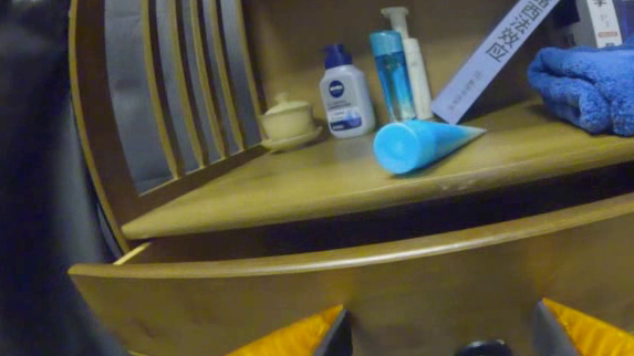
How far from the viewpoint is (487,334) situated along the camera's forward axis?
136 millimetres

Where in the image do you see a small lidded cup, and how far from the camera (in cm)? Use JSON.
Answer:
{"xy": [288, 121], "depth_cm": 48.2}

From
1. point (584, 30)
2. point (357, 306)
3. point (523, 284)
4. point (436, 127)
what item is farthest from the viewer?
point (584, 30)

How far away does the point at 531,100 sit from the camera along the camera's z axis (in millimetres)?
408

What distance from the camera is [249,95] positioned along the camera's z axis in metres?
0.57

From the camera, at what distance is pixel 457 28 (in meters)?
0.47

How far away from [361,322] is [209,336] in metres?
0.10

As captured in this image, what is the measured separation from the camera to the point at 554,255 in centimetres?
12.0

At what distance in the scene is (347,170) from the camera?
272mm

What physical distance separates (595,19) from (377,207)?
335mm

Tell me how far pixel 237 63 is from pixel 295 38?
4.09 inches

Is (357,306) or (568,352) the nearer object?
(568,352)

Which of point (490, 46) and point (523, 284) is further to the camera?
point (490, 46)

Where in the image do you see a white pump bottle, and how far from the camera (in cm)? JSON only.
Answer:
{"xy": [412, 54], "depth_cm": 44.5}

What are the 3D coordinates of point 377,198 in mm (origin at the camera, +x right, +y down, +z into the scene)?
(33, 13, 199)

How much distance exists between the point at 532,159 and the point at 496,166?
0.02 meters

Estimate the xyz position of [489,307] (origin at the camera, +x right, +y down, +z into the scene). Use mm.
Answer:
(70, 66, 133)

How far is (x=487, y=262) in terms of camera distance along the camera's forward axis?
129 millimetres

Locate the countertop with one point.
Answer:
(255,188)

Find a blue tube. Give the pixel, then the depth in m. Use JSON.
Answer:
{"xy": [421, 145], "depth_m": 0.197}

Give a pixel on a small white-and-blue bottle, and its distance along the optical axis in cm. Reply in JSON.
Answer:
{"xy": [346, 93], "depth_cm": 45.6}

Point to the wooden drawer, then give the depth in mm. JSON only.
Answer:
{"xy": [498, 270], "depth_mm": 129}

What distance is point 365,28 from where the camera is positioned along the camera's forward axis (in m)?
0.51
